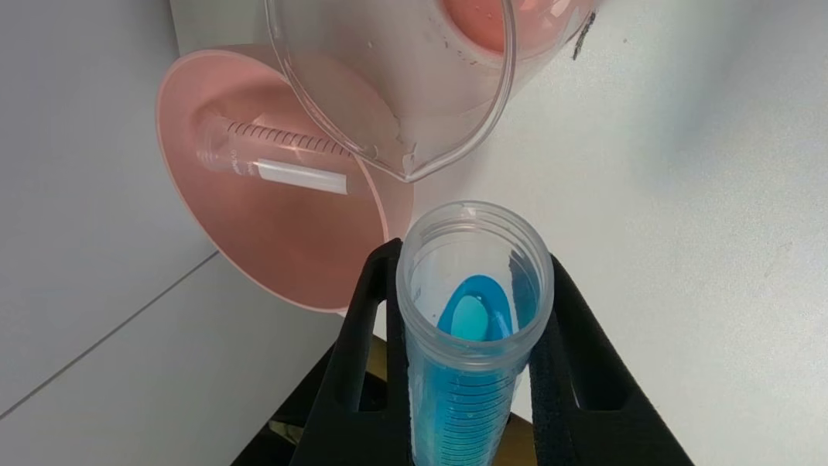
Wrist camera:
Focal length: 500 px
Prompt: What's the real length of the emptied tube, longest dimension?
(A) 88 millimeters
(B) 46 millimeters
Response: (A)

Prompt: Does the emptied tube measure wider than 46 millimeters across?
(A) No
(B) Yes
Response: (A)

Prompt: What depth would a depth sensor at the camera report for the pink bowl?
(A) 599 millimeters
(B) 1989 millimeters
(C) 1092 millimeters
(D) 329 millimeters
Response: (D)

